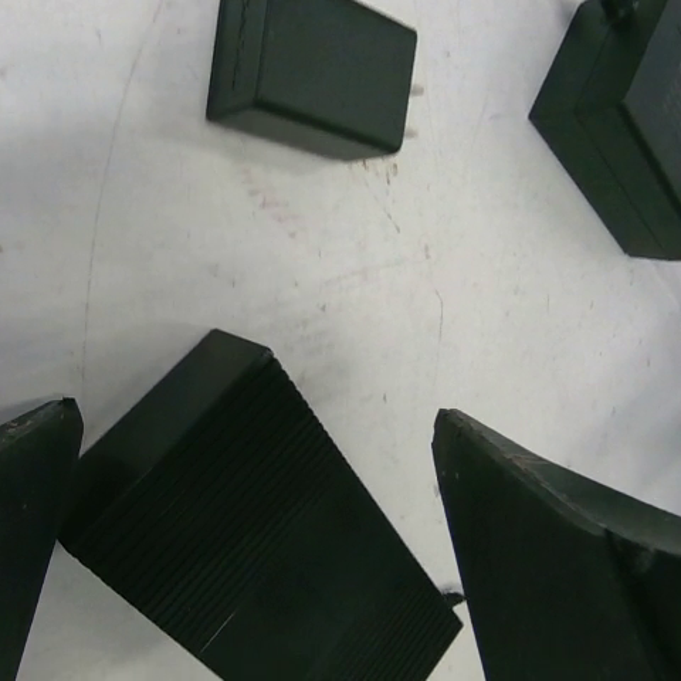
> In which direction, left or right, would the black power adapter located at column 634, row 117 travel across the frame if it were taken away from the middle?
Right
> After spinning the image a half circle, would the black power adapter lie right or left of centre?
Left
